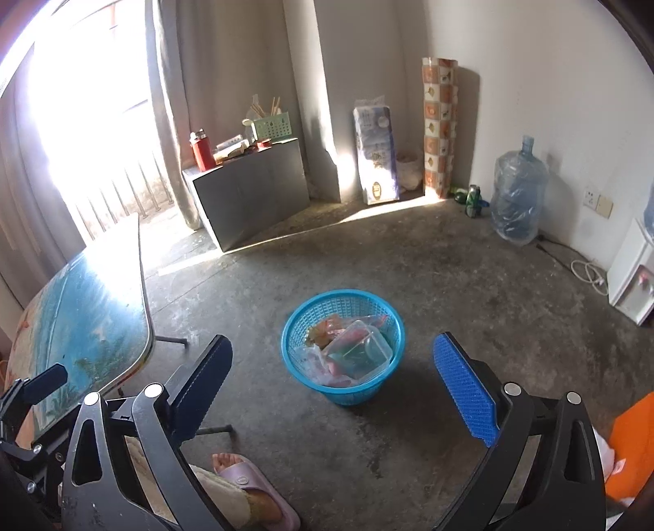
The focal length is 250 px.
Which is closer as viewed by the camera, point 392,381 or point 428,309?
point 392,381

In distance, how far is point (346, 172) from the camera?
4.161 ft

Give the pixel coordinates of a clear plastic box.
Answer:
[362, 349]

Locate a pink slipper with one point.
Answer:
(254, 486)

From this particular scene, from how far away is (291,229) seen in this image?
1.22m

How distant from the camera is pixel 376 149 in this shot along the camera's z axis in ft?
3.72

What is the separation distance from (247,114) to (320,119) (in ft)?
1.26

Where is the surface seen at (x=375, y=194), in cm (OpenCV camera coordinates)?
(22.0, -39.3, 126.2)

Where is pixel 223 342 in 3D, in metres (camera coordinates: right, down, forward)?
(-0.047, 0.031, 0.097)

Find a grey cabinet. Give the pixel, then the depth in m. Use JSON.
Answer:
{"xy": [249, 192], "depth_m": 1.094}

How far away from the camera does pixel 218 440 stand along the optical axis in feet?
1.67

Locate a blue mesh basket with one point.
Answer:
[294,327]

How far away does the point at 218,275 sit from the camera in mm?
1028

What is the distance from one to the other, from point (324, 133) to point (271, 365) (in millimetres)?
1088

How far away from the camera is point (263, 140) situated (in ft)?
3.54

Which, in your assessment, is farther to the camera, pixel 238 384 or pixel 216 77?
pixel 216 77

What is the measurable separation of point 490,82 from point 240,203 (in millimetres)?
1405

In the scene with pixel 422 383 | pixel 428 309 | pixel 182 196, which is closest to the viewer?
pixel 422 383

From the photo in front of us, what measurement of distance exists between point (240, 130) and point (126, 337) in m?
1.26

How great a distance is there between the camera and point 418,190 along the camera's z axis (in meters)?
1.39

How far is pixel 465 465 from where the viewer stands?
39.5cm

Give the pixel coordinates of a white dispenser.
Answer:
[632,282]

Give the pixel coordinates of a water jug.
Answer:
(517, 192)
